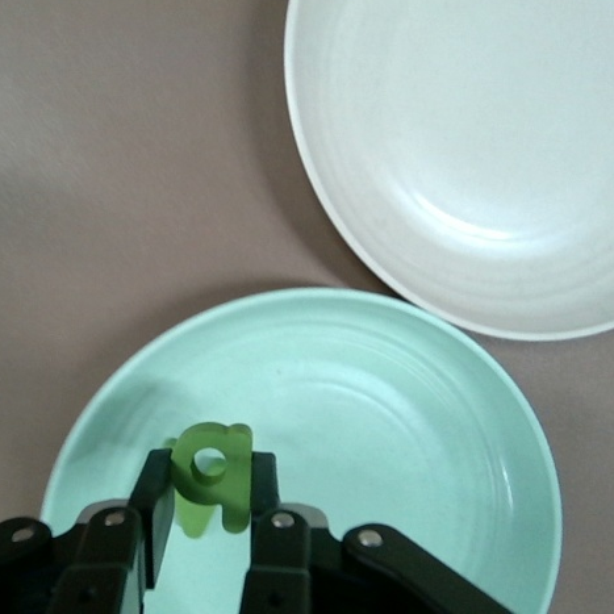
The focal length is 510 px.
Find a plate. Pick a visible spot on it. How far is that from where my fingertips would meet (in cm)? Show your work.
Where the fingertips would meet: pixel (211, 496), depth: about 16.4 cm
Plate: pixel (392, 424), depth: about 21.0 cm
Ahead = object depth - fingertip depth = 21.0 - 16.4 = 4.6 cm
Right of the fingertips: about 7.2 cm
Down from the fingertips: about -1.3 cm
Total distance = sqrt(ahead^2 + right^2 + down^2) = sqrt(4.6^2 + 7.2^2 + (-1.3)^2) = 8.6 cm
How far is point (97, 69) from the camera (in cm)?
19.2
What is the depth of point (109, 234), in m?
0.198
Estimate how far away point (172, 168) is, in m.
0.198
